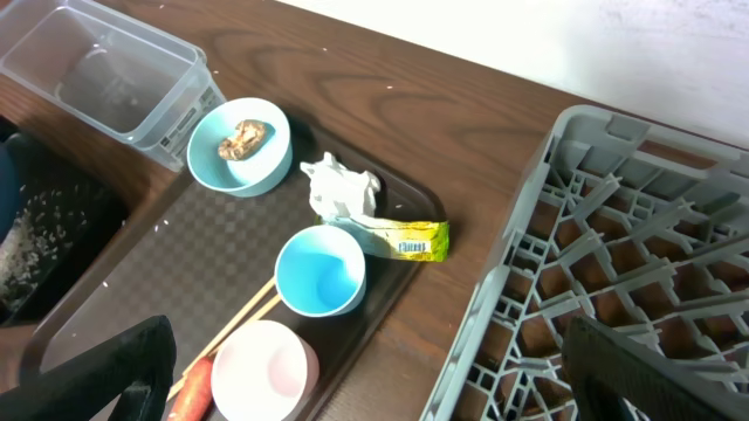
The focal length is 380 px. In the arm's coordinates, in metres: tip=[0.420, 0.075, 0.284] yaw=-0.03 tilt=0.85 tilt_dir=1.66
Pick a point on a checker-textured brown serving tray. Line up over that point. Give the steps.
Checker-textured brown serving tray: pixel (185, 267)
Spot straight below the gripper: (411, 368)
Offset right in the image ≈ -0.249 m
Offset up in the image ≈ 0.105 m
Image right, in the arm's axes = (cos(yaw), sin(yaw)) = (cos(-0.03), sin(-0.03)) = (1.000, -0.030)
Image up, in the arm's axes = (-sin(yaw), cos(yaw)) = (0.030, 1.000)
Move = offset right * image right + offset up * image up = -0.249 * (1.000, -0.030) + 0.105 * (0.030, 1.000) = (-0.246, 0.112) m
New position = tip + move = (0.420, 0.075) + (-0.246, 0.112) = (0.174, 0.187) m
Length of the move = sqrt((-0.246)^2 + 0.112^2) = 0.270 m
Lined up before moving (within 0.02 m)? 0.270 >= 0.02, so no
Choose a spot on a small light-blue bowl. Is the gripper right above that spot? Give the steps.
Small light-blue bowl: pixel (248, 177)
Spot straight below the gripper: (411, 368)
Offset right in the image ≈ -0.187 m
Offset up in the image ≈ 0.212 m
Image right, in the arm's axes = (cos(yaw), sin(yaw)) = (cos(-0.03), sin(-0.03)) = (1.000, -0.030)
Image up, in the arm's axes = (-sin(yaw), cos(yaw)) = (0.030, 1.000)
Move = offset right * image right + offset up * image up = -0.187 * (1.000, -0.030) + 0.212 * (0.030, 1.000) = (-0.181, 0.218) m
New position = tip + move = (0.420, 0.075) + (-0.181, 0.218) = (0.239, 0.293) m
Length of the move = sqrt((-0.181)^2 + 0.218^2) = 0.283 m
Lined up (within 0.02 m)? 0.283 >= 0.02, so no
